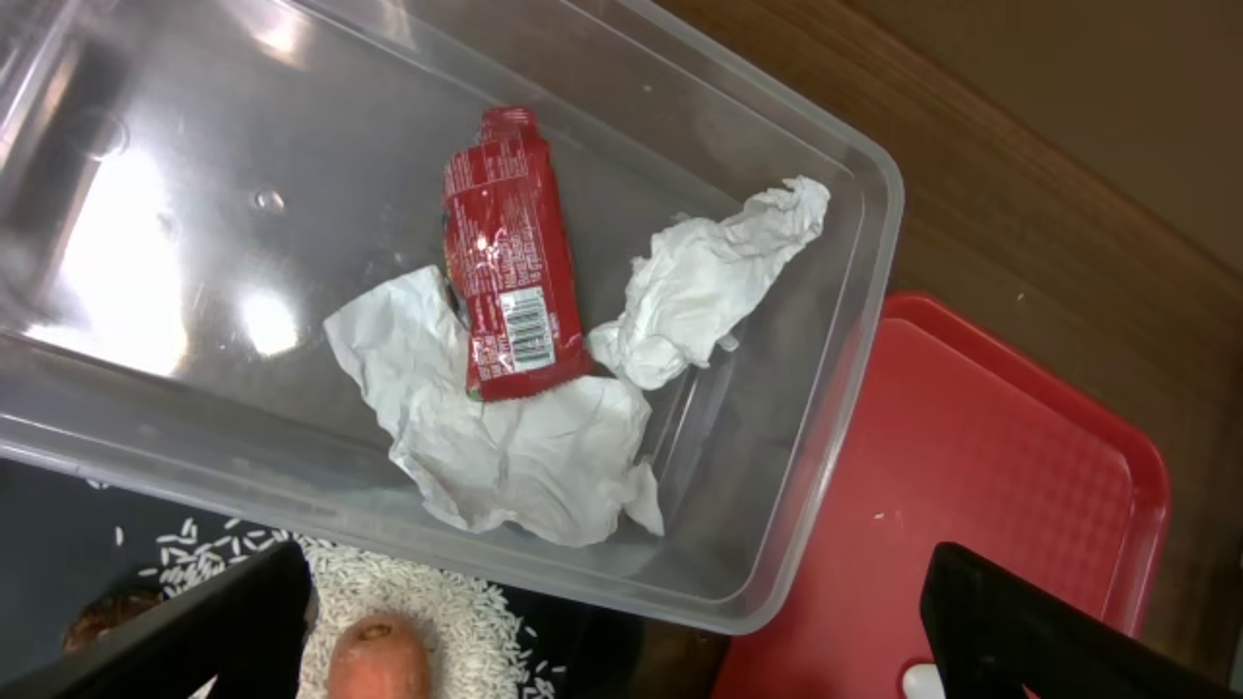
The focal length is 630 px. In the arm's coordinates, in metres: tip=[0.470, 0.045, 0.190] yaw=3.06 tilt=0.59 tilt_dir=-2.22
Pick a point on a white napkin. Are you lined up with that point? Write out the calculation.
White napkin: pixel (525, 463)
Going straight down, the gripper lands at: (479, 451)
Offset right in the picture ≈ 0.020 m
Offset up in the picture ≈ -0.006 m
Picture right, in the arm's axes = (cos(yaw), sin(yaw)) = (cos(3.06), sin(3.06)) = (-0.997, 0.082)
Picture up, in the arm's axes = (-sin(yaw), cos(yaw)) = (-0.082, -0.997)
Move = offset right · picture right + offset up · picture up = 0.020 · (-0.997, 0.082) + (-0.006) · (-0.082, -0.997) = (-0.019, 0.008) m
Target = tip + move = (0.470, 0.045) + (-0.019, 0.008) = (0.451, 0.053) m
Distance to move = √((-0.019)² + 0.008²) = 0.021 m
Lined up (within 0.02 m)? 0.021 ≥ 0.02, so no
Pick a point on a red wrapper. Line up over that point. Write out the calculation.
Red wrapper: pixel (507, 243)
Going straight down, the gripper lands at: (479, 451)
Offset right in the picture ≈ 0.008 m
Offset up in the picture ≈ 0.081 m
Picture right, in the arm's axes = (cos(yaw), sin(yaw)) = (cos(3.06), sin(3.06)) = (-0.997, 0.082)
Picture up, in the arm's axes = (-sin(yaw), cos(yaw)) = (-0.082, -0.997)
Move = offset right · picture right + offset up · picture up = 0.008 · (-0.997, 0.082) + 0.081 · (-0.082, -0.997) = (-0.015, -0.080) m
Target = tip + move = (0.470, 0.045) + (-0.015, -0.080) = (0.455, -0.035) m
Distance to move = √((-0.015)² + (-0.080)²) = 0.081 m
Lined up before the move (within 0.02 m)? 0.081 ≥ 0.02, so no
